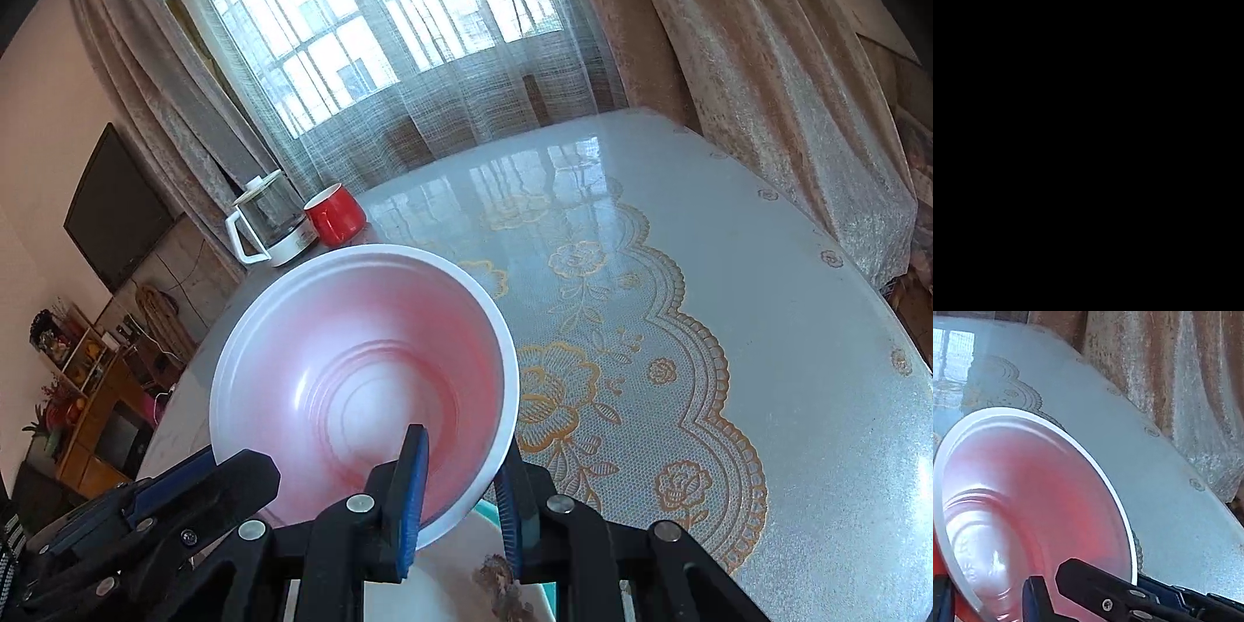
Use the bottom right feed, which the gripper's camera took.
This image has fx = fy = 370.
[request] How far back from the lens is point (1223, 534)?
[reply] 0.449 meters
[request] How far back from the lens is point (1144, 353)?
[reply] 0.956 meters
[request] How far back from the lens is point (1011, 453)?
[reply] 0.182 meters
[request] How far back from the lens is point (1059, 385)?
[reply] 0.600 meters
